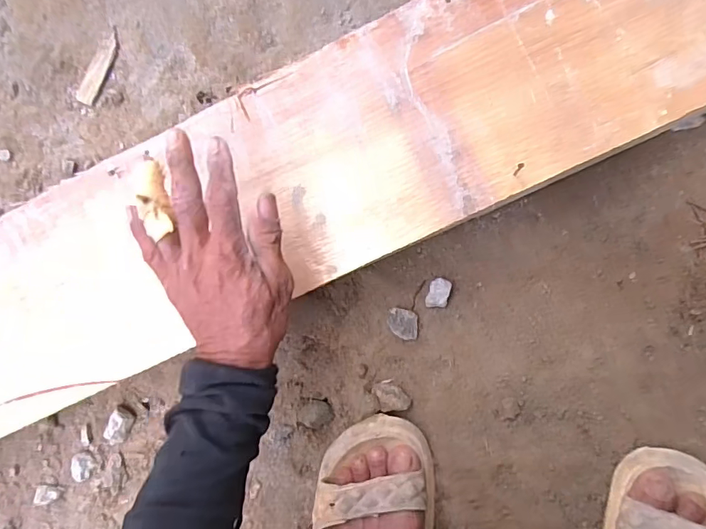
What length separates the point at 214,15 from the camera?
1.639ft

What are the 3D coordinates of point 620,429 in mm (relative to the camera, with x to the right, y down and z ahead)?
(258, 159, 441)

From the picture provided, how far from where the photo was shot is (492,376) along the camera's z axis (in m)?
0.46

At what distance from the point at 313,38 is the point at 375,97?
0.14 meters

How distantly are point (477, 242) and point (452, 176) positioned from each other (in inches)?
3.64

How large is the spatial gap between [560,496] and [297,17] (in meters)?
0.56

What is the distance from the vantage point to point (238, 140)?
0.43 metres

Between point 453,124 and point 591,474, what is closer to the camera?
point 453,124

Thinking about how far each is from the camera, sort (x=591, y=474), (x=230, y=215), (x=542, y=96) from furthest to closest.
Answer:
(x=591, y=474) → (x=542, y=96) → (x=230, y=215)

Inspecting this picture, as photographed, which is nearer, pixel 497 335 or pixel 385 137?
pixel 385 137

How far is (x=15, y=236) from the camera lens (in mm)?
457

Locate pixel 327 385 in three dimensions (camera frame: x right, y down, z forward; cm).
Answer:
(-2.6, 12.5, 47.5)

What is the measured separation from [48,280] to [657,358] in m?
0.60

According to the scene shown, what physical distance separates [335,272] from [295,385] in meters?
0.14

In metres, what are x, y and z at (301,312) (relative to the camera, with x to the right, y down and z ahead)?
(-0.053, 0.050, 0.473)

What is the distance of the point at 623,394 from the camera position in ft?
1.45

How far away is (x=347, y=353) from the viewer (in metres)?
0.47

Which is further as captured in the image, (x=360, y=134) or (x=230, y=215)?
(x=360, y=134)

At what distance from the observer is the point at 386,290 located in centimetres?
47.1

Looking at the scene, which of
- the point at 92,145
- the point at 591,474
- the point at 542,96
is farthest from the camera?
the point at 92,145

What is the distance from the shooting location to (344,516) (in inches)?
16.27

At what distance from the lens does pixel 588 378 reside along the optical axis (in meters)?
0.45

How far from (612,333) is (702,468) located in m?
0.13
